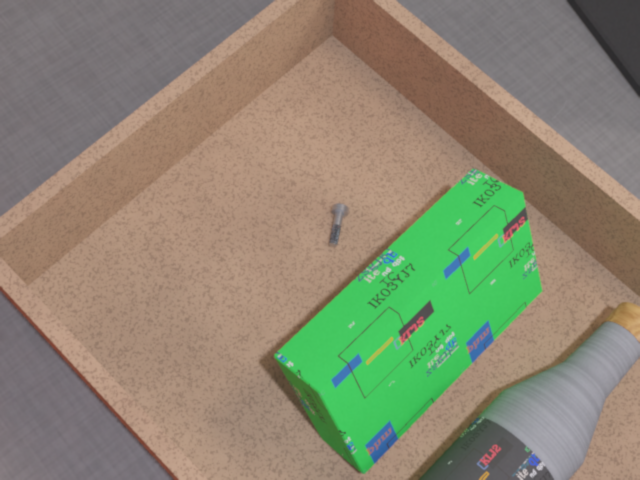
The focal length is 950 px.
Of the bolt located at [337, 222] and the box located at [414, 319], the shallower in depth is the box.
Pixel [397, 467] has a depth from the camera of 56.8 cm.
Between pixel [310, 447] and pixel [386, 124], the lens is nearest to pixel [310, 447].
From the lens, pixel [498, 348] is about 59.9 cm away.
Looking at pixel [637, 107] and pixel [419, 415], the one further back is pixel [637, 107].
